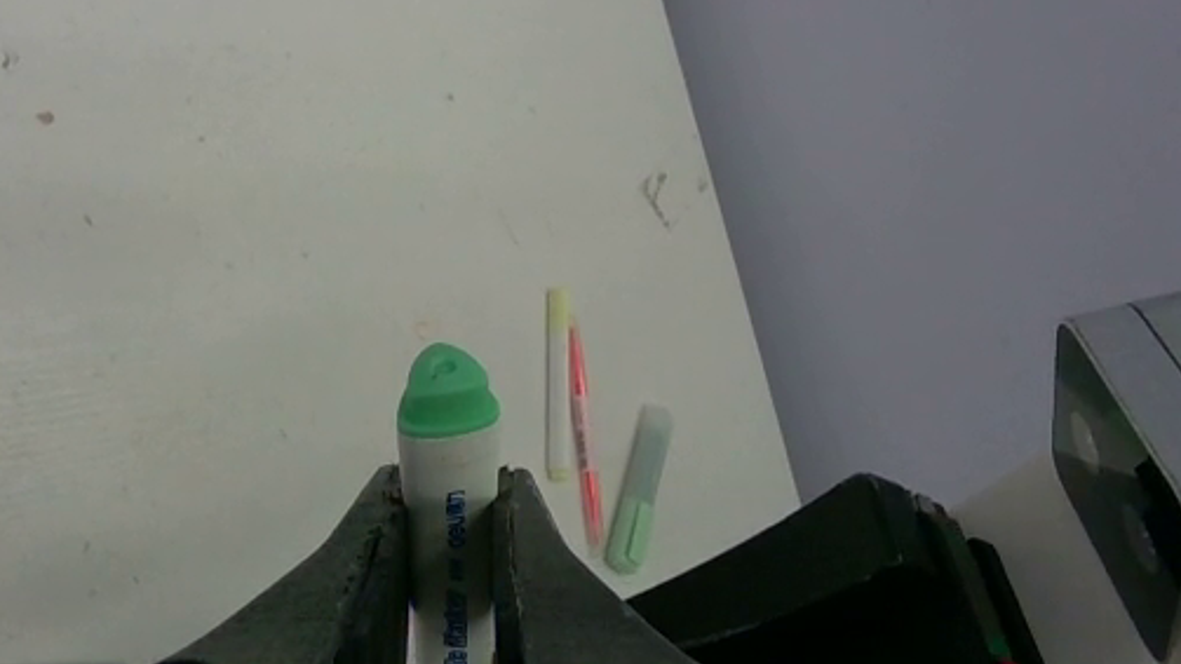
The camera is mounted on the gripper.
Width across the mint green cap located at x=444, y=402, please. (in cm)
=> Approximately 1.1 cm.
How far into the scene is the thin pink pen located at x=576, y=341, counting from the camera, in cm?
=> Approximately 59.8 cm.
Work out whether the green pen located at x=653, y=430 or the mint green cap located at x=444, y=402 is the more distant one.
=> The green pen.
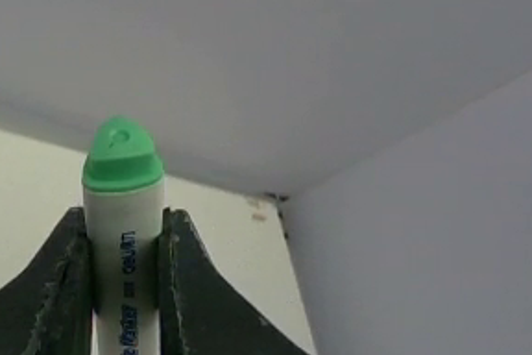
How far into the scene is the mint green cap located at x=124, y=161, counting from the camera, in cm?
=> Approximately 11.7 cm.
